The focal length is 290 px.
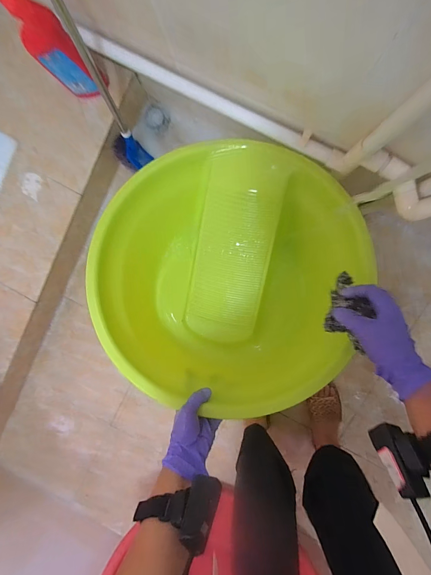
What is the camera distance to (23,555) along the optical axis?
74.5cm

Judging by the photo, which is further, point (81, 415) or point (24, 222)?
point (81, 415)

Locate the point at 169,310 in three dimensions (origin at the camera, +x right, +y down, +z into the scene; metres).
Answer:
(-0.105, 0.052, 0.668)

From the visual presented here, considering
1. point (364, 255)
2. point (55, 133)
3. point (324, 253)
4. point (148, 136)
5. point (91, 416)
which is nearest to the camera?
point (364, 255)

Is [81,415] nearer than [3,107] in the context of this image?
No

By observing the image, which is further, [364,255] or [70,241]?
[70,241]

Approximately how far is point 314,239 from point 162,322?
36.3 centimetres

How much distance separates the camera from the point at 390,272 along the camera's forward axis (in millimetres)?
754

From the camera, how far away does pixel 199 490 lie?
1.142ft

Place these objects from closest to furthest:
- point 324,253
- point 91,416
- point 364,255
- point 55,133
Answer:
point 364,255
point 324,253
point 55,133
point 91,416

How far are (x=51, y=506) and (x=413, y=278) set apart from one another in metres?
1.19

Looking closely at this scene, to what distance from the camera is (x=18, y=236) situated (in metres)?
0.73

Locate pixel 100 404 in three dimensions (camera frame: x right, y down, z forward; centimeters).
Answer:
(-34.2, 34.9, 87.8)

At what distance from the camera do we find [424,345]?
0.75 metres

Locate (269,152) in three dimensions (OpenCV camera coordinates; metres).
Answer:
(0.103, -0.257, 0.561)

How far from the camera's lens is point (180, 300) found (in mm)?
684

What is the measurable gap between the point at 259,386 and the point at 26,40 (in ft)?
2.31

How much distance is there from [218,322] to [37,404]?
661 millimetres

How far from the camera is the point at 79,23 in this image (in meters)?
0.52

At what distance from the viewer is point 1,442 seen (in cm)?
89.2

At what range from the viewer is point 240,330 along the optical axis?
614 mm

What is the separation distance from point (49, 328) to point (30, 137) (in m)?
0.50

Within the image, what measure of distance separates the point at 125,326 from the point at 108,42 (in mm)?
524
